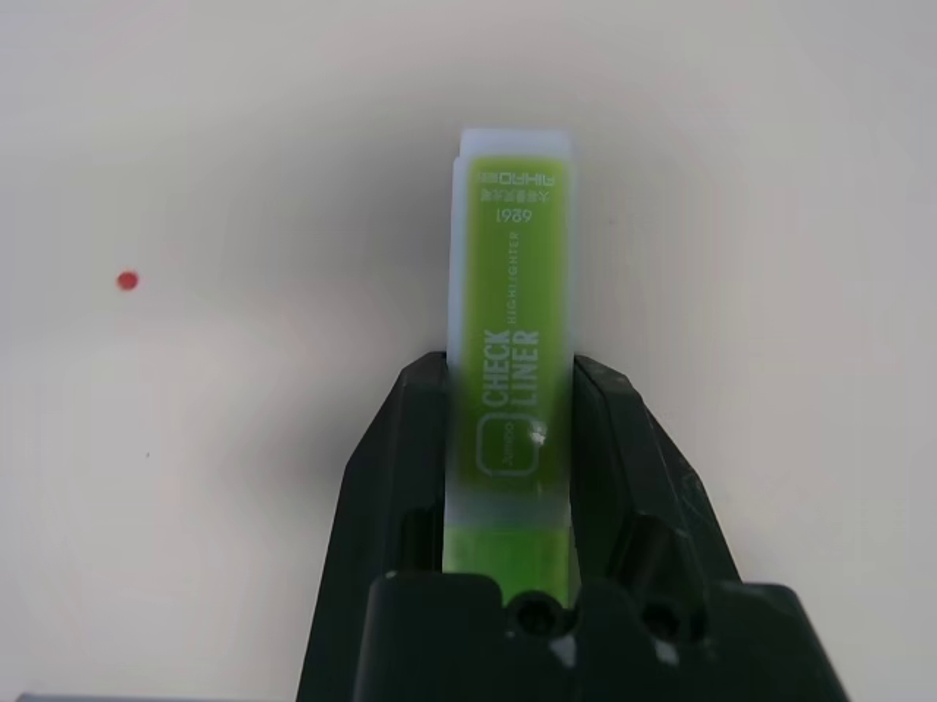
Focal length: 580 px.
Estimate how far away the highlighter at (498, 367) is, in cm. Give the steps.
Real size ≈ 2.2 cm
Edge pixels: (450, 367), (571, 367)
Apparent size = 571 − 450 = 121 px
Distance = focal length × real size / apparent size = 580 × 2.2 / 121 = 10.5 cm
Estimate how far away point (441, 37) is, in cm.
12.4
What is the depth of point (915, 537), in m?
0.115
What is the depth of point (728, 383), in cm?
11.8
